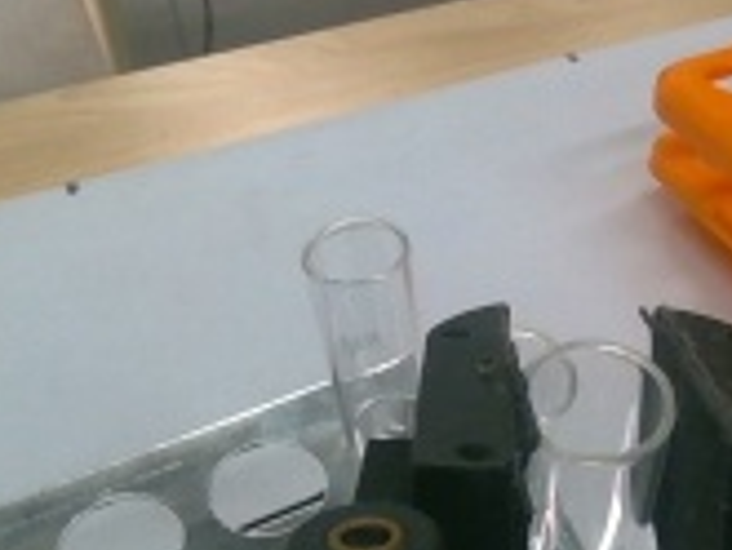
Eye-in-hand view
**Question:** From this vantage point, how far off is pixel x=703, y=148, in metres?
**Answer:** 0.276 m

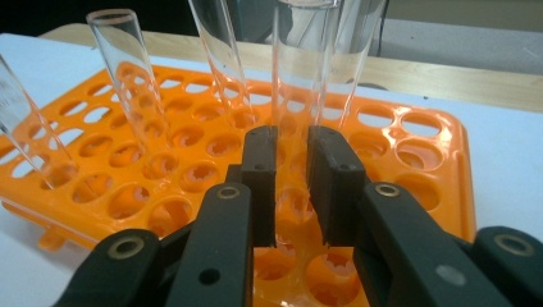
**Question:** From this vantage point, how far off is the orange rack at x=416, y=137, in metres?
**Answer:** 0.135 m

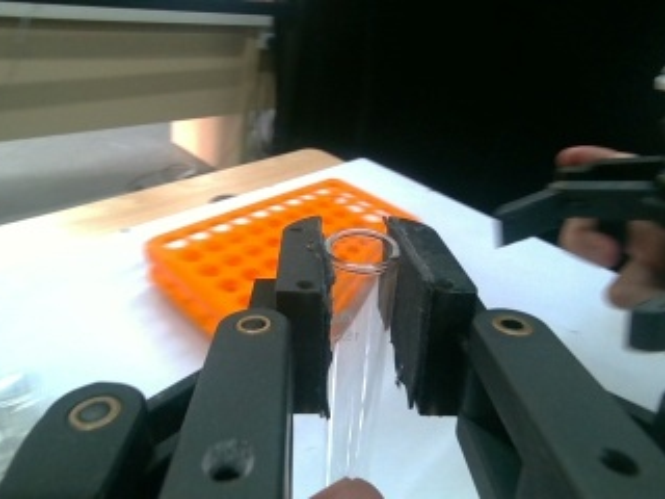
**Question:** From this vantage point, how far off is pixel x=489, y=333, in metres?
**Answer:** 0.073 m

